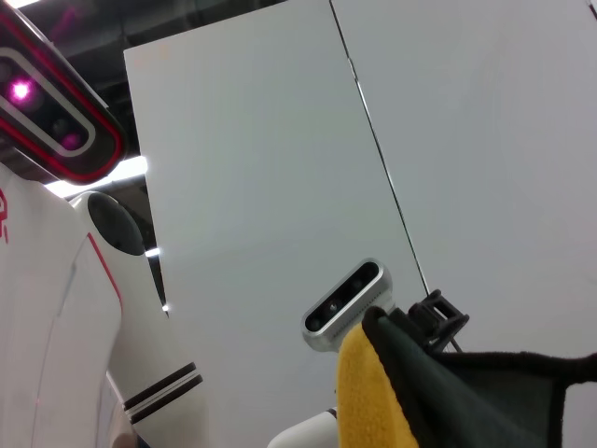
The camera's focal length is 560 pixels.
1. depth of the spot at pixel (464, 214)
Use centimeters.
The spot at pixel (464, 214) sits about 85.3 cm away.
